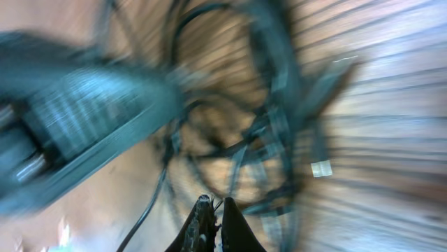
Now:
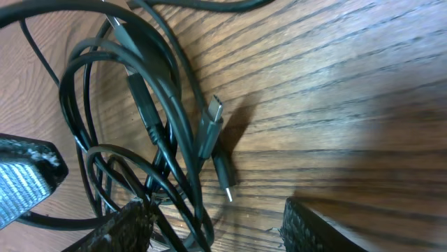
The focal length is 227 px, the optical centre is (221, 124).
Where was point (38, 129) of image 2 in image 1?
hidden
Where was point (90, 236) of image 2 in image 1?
on the gripper
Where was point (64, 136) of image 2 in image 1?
hidden
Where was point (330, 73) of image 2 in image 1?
out of view
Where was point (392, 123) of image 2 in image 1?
out of view
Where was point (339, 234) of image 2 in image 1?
on the gripper
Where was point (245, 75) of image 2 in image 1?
[366, 24]
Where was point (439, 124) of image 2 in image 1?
out of view
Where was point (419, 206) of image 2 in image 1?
out of view
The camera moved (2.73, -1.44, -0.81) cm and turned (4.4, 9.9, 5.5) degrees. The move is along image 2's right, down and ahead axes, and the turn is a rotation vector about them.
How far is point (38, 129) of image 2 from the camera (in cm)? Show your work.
In image 1: hidden, so can't triangulate
Estimated depth ≈ 29.4 cm
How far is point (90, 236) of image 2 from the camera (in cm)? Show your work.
In image 1: it moves with the camera, so can't triangulate
Estimated depth ≈ 6.0 cm
